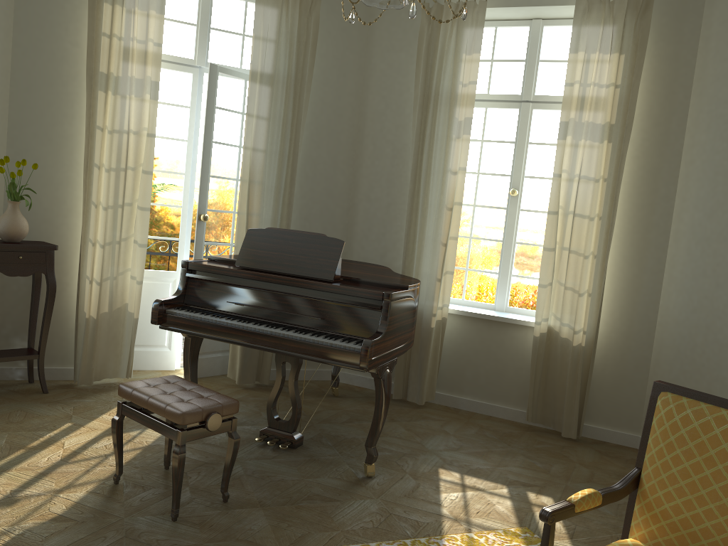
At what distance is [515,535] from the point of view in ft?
10.8

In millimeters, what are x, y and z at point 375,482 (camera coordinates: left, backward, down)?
(-66, -3782, 1256)

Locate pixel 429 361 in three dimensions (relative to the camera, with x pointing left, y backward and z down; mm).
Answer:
(-558, -5349, 751)

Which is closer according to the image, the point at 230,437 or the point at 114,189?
the point at 230,437

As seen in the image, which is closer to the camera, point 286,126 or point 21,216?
point 21,216

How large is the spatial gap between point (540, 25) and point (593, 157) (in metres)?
1.37

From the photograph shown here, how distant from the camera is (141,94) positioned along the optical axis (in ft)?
16.1

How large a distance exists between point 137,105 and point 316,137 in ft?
4.99

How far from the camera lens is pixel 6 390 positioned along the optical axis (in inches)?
185

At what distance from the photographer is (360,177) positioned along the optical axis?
5.77 meters

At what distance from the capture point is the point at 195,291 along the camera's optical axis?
4.16 meters

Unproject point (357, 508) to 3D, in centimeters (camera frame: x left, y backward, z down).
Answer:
(3, -342, 128)

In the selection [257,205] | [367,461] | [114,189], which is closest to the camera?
[367,461]

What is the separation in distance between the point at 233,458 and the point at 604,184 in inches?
131

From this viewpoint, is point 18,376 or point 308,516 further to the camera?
point 18,376

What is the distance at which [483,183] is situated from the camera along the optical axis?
18.5 ft

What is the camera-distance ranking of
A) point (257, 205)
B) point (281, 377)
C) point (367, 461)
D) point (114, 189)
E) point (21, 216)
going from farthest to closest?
point (257, 205) > point (114, 189) > point (21, 216) > point (281, 377) > point (367, 461)

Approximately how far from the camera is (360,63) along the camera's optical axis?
570cm

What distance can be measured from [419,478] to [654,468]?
1900mm

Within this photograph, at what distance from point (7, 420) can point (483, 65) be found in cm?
465

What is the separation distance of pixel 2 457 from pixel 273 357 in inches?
98.4

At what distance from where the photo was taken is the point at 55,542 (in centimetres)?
279

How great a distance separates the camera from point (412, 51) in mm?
5528
